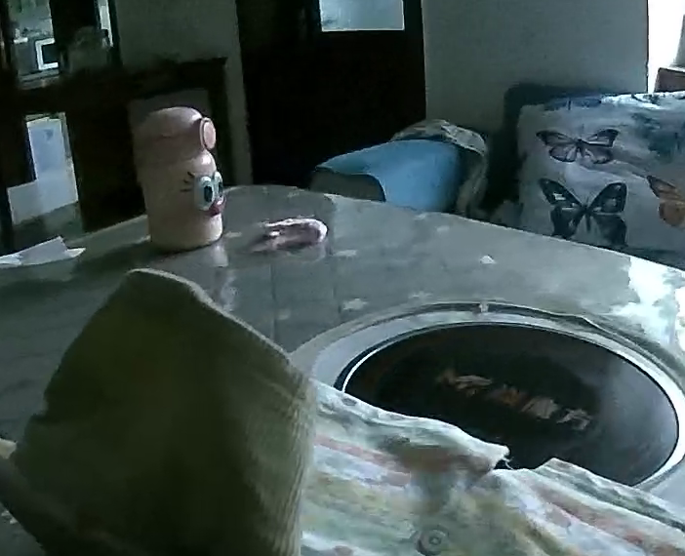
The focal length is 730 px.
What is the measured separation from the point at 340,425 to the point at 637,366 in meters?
0.250

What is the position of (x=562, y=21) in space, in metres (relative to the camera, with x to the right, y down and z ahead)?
(0.697, -0.825, 2.113)

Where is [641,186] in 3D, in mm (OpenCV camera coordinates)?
(745, -252, 1697)

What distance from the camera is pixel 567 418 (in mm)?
449

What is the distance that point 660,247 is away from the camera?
163.7 cm

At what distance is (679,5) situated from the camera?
2.318 meters

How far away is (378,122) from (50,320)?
2.389 metres

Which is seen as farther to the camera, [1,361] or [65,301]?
[65,301]

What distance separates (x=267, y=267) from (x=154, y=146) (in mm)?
189

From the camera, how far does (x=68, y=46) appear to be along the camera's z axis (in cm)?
353.9

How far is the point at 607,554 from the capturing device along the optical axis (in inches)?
12.09

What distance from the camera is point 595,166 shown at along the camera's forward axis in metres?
1.764

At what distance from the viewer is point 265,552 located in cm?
10.9

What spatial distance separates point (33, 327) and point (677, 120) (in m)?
1.675

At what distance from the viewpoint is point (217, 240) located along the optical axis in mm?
808

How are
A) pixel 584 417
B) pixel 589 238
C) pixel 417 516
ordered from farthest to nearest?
pixel 589 238 → pixel 584 417 → pixel 417 516

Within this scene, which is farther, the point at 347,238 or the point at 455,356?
the point at 347,238

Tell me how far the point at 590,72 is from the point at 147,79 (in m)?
2.011

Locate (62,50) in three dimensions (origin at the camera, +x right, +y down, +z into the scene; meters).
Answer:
(-1.459, -1.300, 3.611)

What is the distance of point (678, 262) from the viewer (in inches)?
63.79

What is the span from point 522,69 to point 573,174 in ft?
2.039

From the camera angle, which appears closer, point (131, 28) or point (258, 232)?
point (258, 232)

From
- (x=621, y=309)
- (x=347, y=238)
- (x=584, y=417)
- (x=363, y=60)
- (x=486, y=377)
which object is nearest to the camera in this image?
(x=584, y=417)
